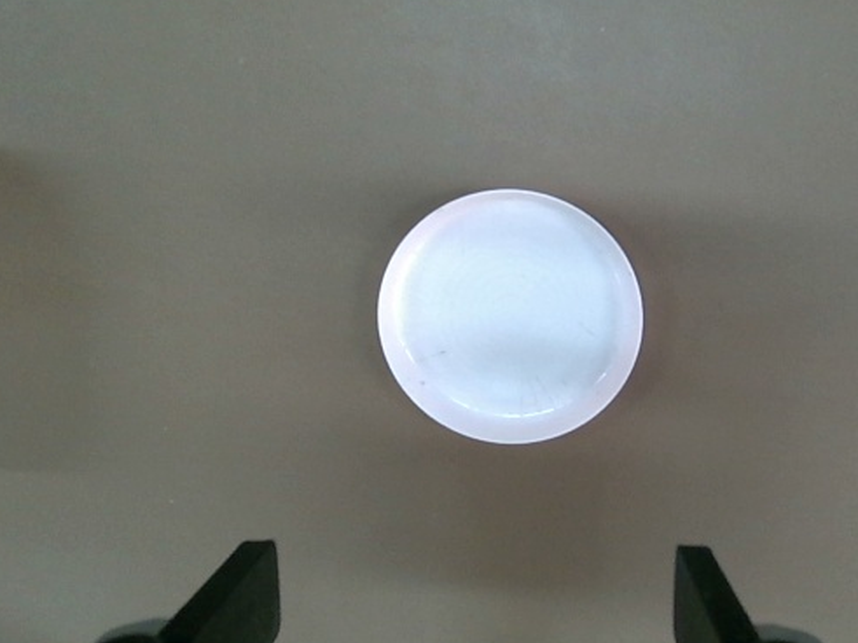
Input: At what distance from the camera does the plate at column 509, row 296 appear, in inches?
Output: 18.8 inches.
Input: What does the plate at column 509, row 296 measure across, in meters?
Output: 0.184 meters.
